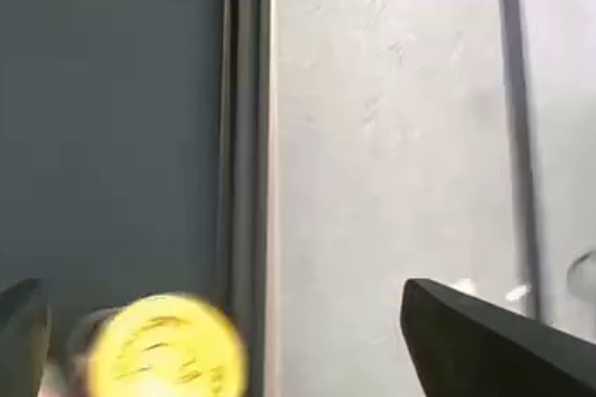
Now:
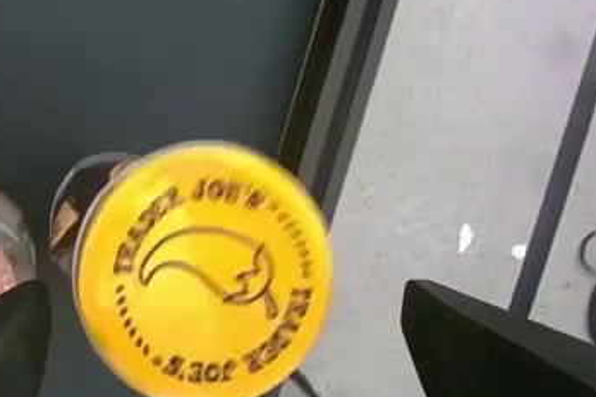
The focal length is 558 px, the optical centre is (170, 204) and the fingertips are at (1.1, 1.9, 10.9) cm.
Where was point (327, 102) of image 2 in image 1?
[241, 231]
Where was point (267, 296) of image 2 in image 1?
[200, 375]
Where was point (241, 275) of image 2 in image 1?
[183, 366]
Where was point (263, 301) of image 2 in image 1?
[199, 378]
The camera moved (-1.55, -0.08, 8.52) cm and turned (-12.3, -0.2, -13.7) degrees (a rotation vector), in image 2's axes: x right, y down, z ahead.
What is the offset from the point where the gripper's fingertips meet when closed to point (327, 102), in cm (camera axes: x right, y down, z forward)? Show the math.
Match in image 1: (241, 231)
Lens distortion: small
With the camera's turn undone = (241, 231) rotated by (12.3, 0.2, 13.7) degrees = (250, 128)
Shift in x = 250 - 327 = -77 px
Pixels from centre = 250 - 170 = 80 px
Depth = (focal length * move right - pixels from centre * move ahead) / shift = (558 * (-1.55) - 80 * 8.52) / (-77) = (-864.9 - 681.6) / (-77) = -1546.5 / (-77) = 20.1 cm
Right of the camera = (x - centre x) * depth / focal length = (327 - 170) * 20.1 / 558 = 5.7 cm
Down from the camera = (y - centre y) * depth / focal length = (102 - 204) * 20.1 / 558 = -3.7 cm
Offset = (right, down, depth) - fingertips = (5.7, -3.7, 20.1) - (1.1, 1.9, 10.9) = (4.6, -5.6, 9.2) cm
Between the fingers? no
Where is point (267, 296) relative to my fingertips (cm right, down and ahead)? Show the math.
Match in image 1: (200, 375)
Lens distortion: small
With the camera's turn undone = (200, 375) rotated by (12.3, 0.2, 13.7) degrees = (175, 254)
Shift in x = 175 - 267 = -92 px
Pixels from centre = 175 - 170 = 5 px
Depth = (focal length * move right - pixels from centre * move ahead) / shift = (558 * (-1.55) - 5 * 8.52) / (-92) = (-864.9 - 42.6) / (-92) = -907.5 / (-92) = 9.9 cm
Right of the camera = (x - centre x) * depth / focal length = (267 - 170) * 9.9 / 558 = 1.7 cm
Down from the camera = (y - centre y) * depth / focal length = (296 - 204) * 9.9 / 558 = 1.6 cm
Offset = (right, down, depth) - fingertips = (1.7, 1.6, 9.9) - (1.1, 1.9, 10.9) = (0.6, -0.3, -1.0) cm
Between the fingers? yes
